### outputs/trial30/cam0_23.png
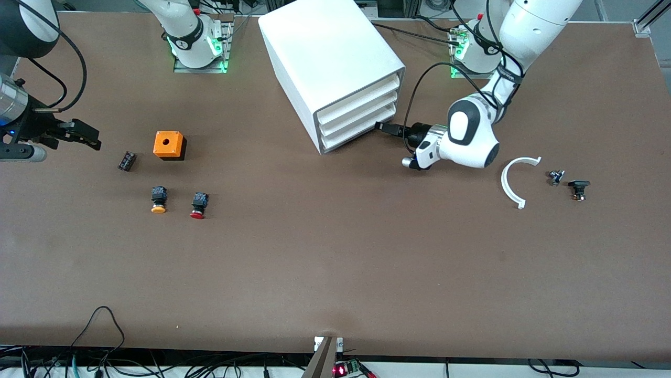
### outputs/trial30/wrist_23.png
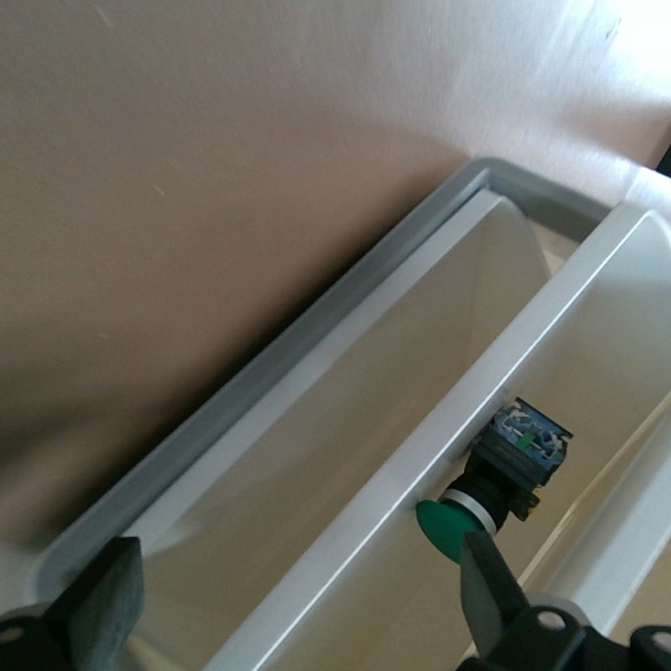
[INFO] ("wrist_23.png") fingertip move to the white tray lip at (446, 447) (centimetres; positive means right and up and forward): [+4.6, +2.6, +1.7]
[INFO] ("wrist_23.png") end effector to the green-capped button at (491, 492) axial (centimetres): 6.7
